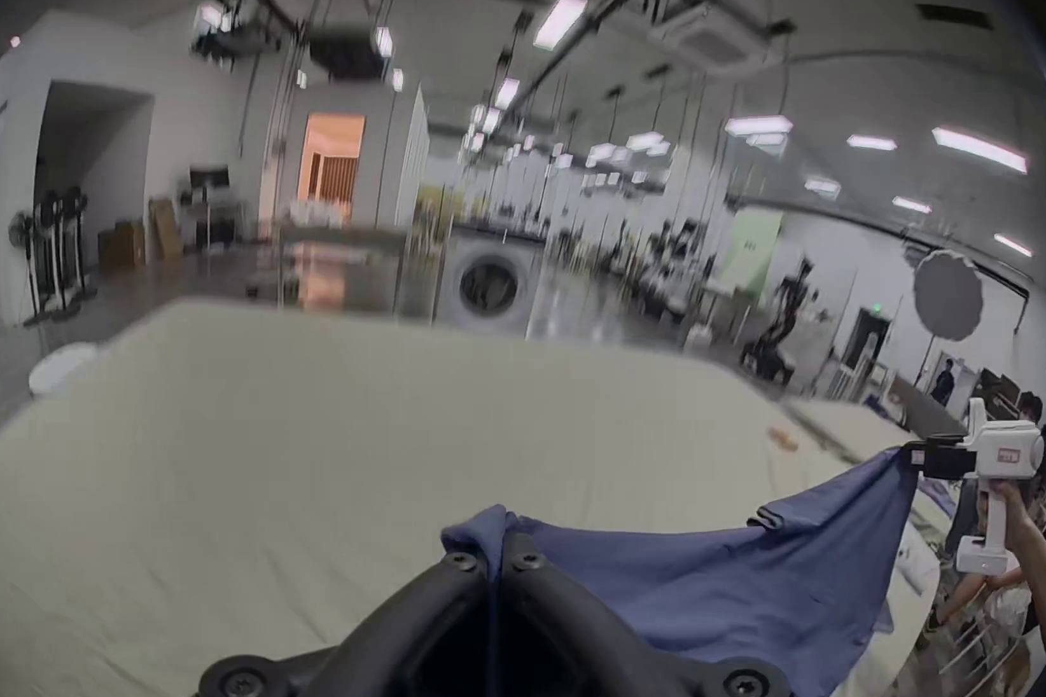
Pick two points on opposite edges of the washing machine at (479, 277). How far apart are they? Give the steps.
Actual size ≈ 60.2 cm
Edges: (441, 270), (537, 289)
Size in the image = √((537 − 441)² + (289 − 270)²) = 98 px
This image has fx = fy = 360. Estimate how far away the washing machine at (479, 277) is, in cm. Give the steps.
Depth = focal length × actual size ÷ size in the image = 360 × 60.2 ÷ 98 = 221.1 cm
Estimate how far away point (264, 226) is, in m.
5.29
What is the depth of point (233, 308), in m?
0.88
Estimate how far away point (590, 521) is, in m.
0.47
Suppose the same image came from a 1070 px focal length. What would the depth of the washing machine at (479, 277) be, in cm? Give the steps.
Depth = focal length × actual size ÷ size in the image = 1070 × 60.2 ÷ 98 = 657.3 cm
